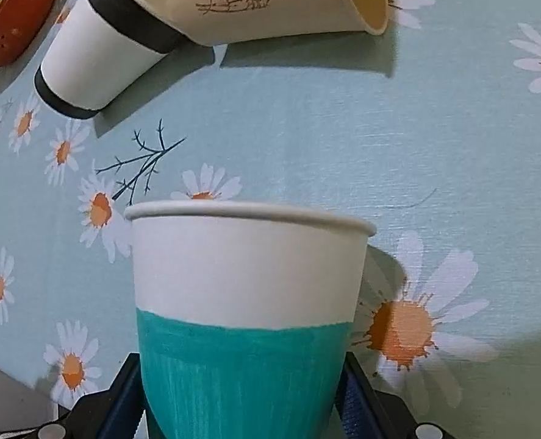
Operator: distance from the spot at column 4, row 354 to the spot at column 32, row 217? Answer in cm. Reply in plain English.
Robot: Between the spot at column 4, row 354 and the spot at column 32, row 217, the distance is 11.7 centimetres.
Operator: What distance separates the spot at column 349, row 164 from the spot at column 322, row 195? Answer in cm. Reply in plain English.
Robot: The estimated distance from the spot at column 322, row 195 to the spot at column 349, row 164 is 1.6 centimetres.
Operator: Next: the spot at column 4, row 354 or the spot at column 349, row 164, which is closer to the camera? Reply in plain English.
Robot: Between the spot at column 349, row 164 and the spot at column 4, row 354, the nearer to the camera turns out to be the spot at column 349, row 164.
Operator: i need the depth for the spot at column 322, row 195
Answer in cm. Reply in plain English.
Robot: In this image, the depth of the spot at column 322, row 195 is roughly 14.7 centimetres.
Operator: Tell me the distance from the viewpoint to the spot at column 38, row 305. Answer in cm. Reply in plain English.
Robot: The photo places the spot at column 38, row 305 at a depth of 21.8 centimetres.
Operator: Which of the spot at column 32, row 217 and the spot at column 201, row 296 is at the greater distance from the camera? Reply in plain English.
Robot: Comparing the spot at column 201, row 296 and the spot at column 32, row 217, the more distant object is the spot at column 32, row 217.
